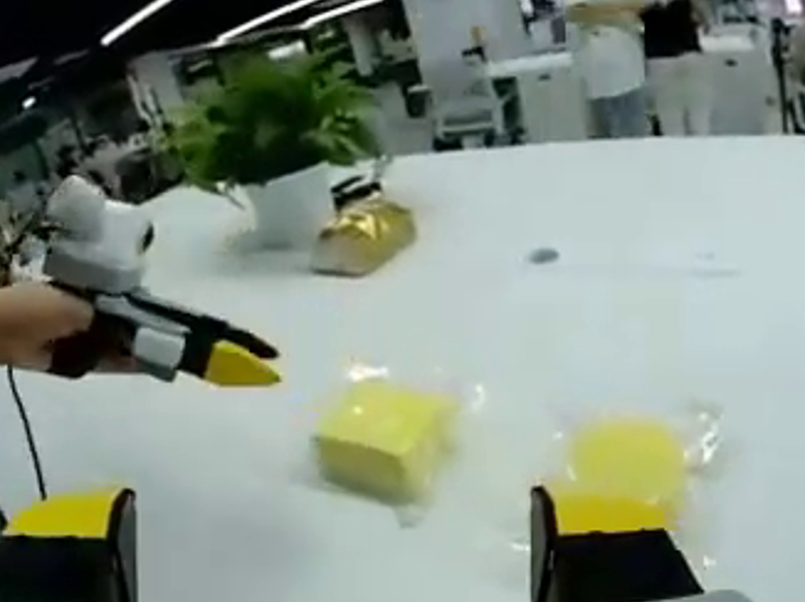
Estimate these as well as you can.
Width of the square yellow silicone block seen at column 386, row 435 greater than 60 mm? yes
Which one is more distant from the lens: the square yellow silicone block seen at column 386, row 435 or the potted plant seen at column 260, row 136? Of the square yellow silicone block seen at column 386, row 435 and the potted plant seen at column 260, row 136, the more remote from the camera is the potted plant.
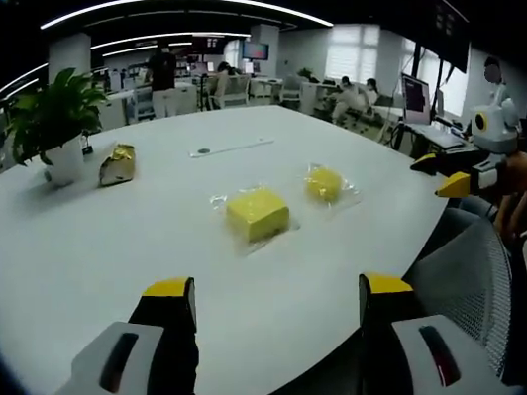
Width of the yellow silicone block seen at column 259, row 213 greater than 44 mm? yes
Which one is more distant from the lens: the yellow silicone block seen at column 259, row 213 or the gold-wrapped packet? Of the yellow silicone block seen at column 259, row 213 and the gold-wrapped packet, the more remote from the camera is the gold-wrapped packet.
